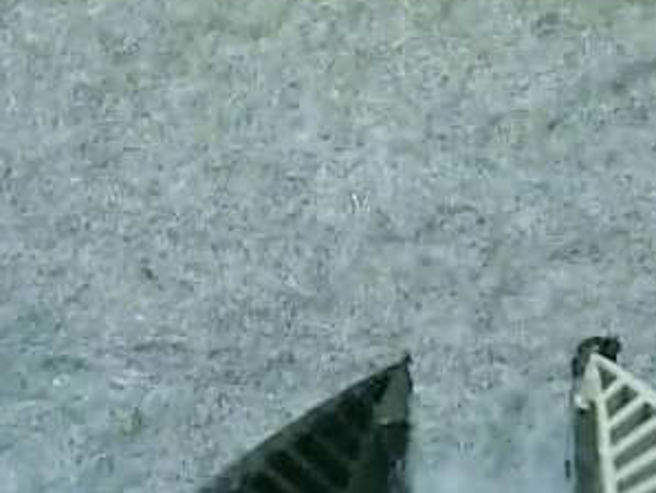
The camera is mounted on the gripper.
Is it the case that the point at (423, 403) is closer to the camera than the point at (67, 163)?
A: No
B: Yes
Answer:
B
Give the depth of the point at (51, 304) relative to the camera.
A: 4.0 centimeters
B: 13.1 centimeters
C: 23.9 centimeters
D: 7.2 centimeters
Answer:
C
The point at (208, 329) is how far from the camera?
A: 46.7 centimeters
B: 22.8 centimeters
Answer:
B
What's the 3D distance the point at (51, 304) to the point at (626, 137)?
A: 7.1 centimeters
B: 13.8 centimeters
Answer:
B
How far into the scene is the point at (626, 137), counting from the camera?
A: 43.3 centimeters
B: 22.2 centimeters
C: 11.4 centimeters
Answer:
B
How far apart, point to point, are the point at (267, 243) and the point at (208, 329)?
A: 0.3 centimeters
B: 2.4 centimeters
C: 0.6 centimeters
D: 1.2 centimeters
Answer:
B
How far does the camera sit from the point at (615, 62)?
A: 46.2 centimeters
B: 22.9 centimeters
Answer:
B
